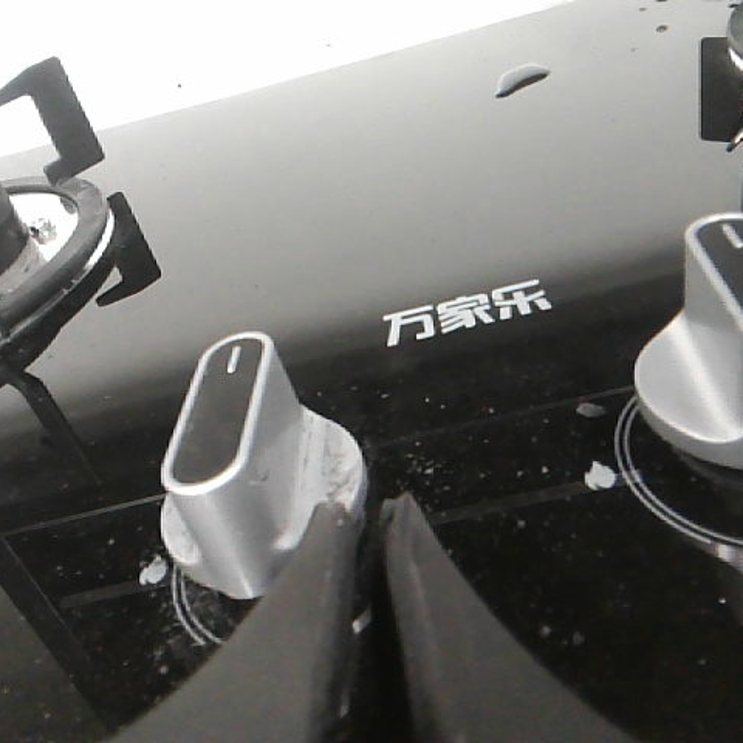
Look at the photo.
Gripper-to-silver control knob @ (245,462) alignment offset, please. Left: 2.1 cm; up: 0.5 cm
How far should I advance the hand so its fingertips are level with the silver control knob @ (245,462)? Around 2.0 cm
